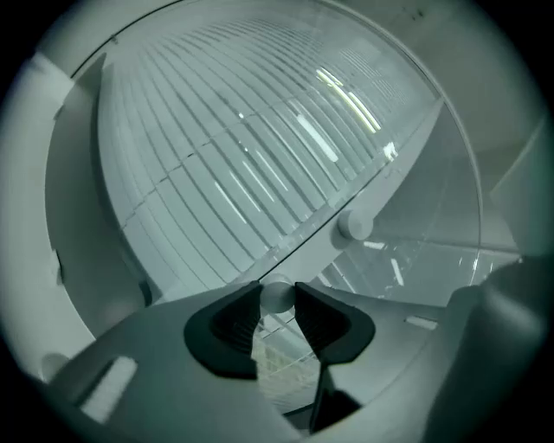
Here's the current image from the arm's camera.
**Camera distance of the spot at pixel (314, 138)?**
0.144 metres

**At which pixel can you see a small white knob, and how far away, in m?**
(277, 297), 0.103 metres

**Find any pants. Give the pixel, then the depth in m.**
I'd need a view that shows the pants, and this one doesn't.

